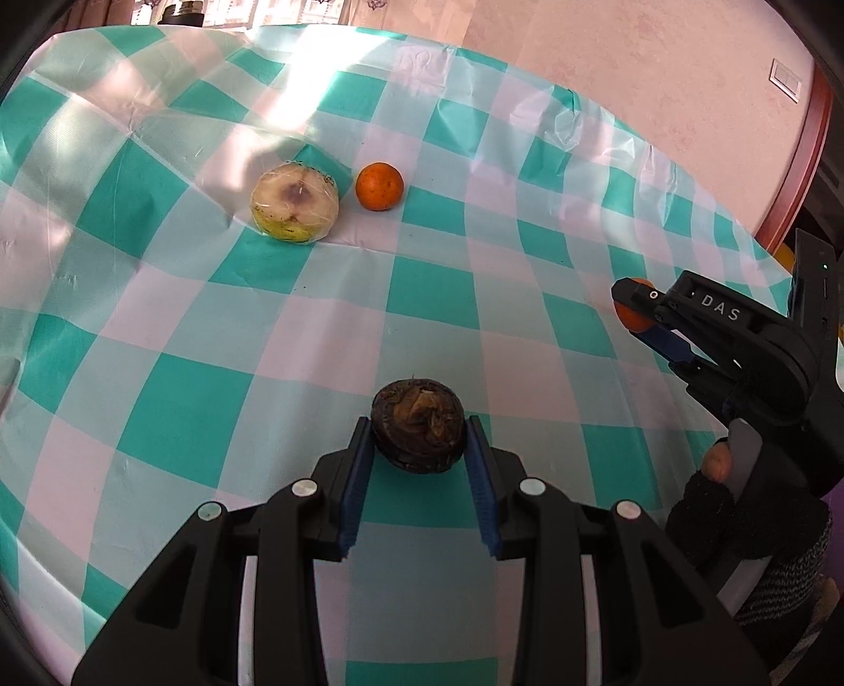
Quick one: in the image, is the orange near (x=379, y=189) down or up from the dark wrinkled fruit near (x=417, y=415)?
up
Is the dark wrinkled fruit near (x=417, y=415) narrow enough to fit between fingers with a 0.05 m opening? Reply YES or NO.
YES
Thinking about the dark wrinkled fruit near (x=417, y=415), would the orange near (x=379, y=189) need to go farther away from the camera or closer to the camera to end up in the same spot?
closer
